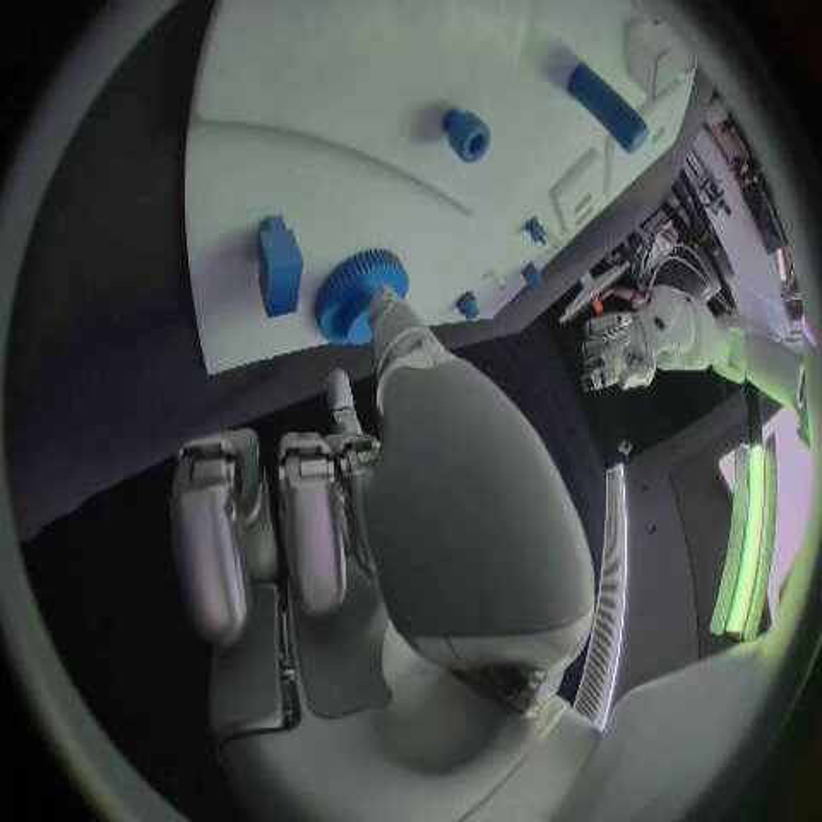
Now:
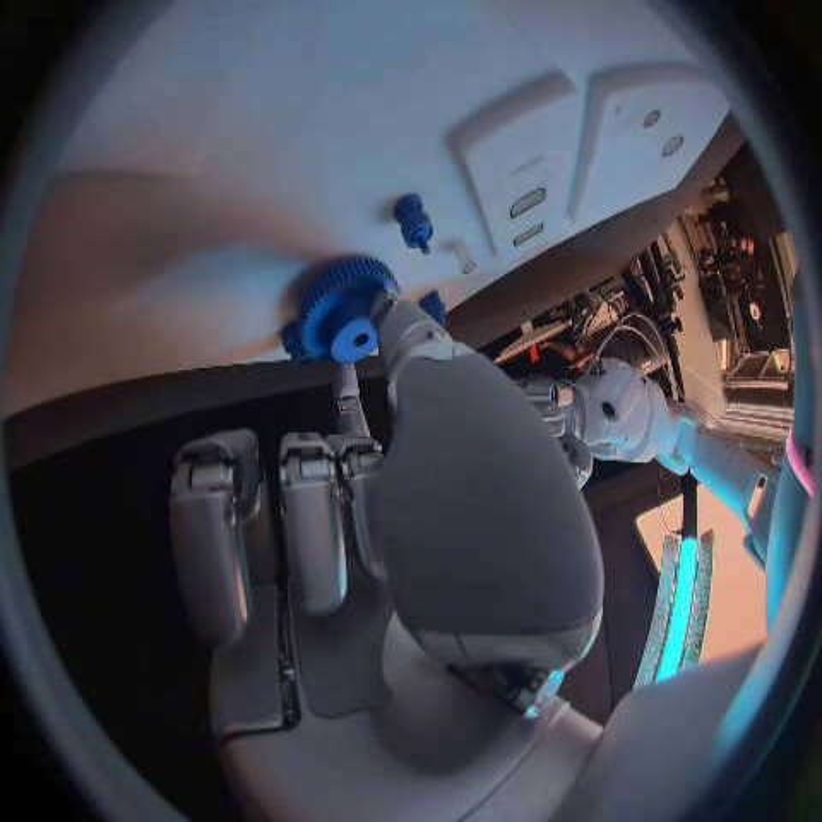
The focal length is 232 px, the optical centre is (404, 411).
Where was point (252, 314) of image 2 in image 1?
[454, 287]
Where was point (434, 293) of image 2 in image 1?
[530, 264]
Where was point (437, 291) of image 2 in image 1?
[532, 263]
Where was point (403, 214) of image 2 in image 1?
[531, 227]
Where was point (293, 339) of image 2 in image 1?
[470, 302]
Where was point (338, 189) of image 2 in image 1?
[510, 221]
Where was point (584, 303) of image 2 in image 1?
[638, 241]
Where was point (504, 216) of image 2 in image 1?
[572, 213]
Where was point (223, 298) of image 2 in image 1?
[449, 277]
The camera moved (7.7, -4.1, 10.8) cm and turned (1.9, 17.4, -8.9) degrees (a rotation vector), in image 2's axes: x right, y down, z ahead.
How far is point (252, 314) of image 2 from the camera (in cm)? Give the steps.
In image 1: (454, 287)
Lens distortion: too large to triangulate
Depth by eye ≈ 10.4 cm
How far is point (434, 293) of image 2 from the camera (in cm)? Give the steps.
In image 1: (530, 264)
Lens distortion: too large to triangulate
Depth by eye ≈ 18.2 cm
